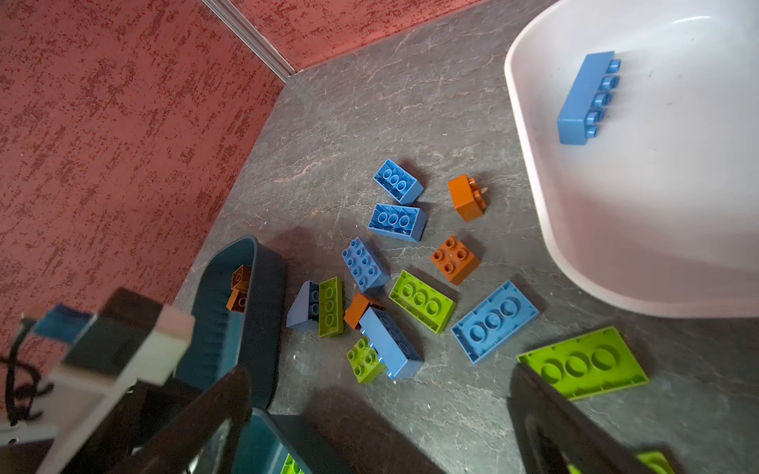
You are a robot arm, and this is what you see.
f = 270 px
Question: Does hugging the left side of the frame give more or less clearance from the flat blue plate seen at (494,322) than hugging the right side?
Answer: More.

Question: The flat blue plate seen at (494,322) lands on which side, right or left, if the image is flipped top-to-bottom?
Answer: Right.

